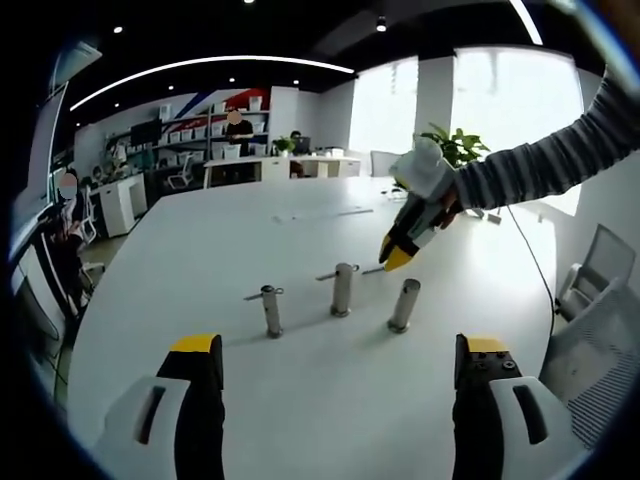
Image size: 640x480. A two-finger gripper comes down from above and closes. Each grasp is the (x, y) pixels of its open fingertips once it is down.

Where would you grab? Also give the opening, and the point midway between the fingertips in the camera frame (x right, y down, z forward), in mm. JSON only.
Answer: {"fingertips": [[320, 290], [366, 285]], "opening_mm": 56, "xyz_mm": [12, 49, 241]}

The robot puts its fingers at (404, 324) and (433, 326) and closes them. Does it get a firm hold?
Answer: No

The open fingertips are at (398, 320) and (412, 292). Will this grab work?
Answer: Yes

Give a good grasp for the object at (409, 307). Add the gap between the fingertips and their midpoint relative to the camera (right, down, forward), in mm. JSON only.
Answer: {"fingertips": [[395, 294], [415, 316]], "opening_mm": 39, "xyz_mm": [79, 66, 217]}

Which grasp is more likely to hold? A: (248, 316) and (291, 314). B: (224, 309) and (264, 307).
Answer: A

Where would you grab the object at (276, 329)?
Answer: [[233, 315], [306, 310]]

